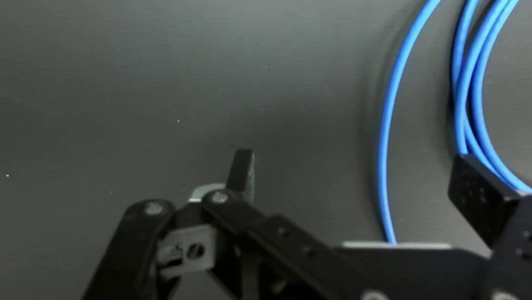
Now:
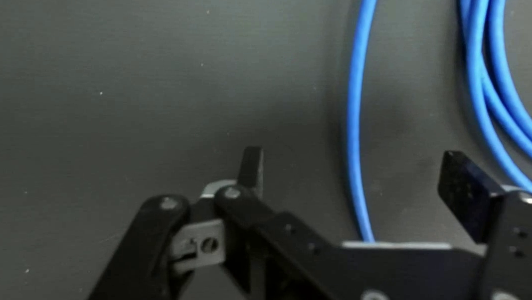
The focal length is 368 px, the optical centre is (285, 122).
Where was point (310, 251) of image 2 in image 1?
on the gripper
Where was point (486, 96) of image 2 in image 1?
[466, 139]
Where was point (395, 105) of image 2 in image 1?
[400, 141]
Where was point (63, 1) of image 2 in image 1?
[158, 54]
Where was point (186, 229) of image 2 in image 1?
on the gripper
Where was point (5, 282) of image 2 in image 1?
[88, 261]
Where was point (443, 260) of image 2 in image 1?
on the gripper
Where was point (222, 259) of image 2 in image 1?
on the gripper
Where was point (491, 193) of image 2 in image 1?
on the gripper
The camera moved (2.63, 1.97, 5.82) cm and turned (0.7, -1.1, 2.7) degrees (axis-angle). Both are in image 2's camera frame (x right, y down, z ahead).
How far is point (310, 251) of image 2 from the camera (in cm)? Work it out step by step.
In image 1: it moves with the camera, so can't triangulate
Depth by eye: about 8.5 cm
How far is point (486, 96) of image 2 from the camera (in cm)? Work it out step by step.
In image 1: (466, 139)
Lens distortion: small
Without the rotation = (466, 139) rotated by (-0.7, 1.1, -2.7) degrees = (476, 135)
Disparity in y = 135 - 96 = 39 px
Pixels from centre = 135 - 122 = 13 px
Depth = (focal length * move down - pixels from centre * move ahead) / disparity = (368 * 1.97 - 13 * 5.82) / 39 = (724.96 - 75.66) / 39 = 649.3 / 39 = 16.6 cm
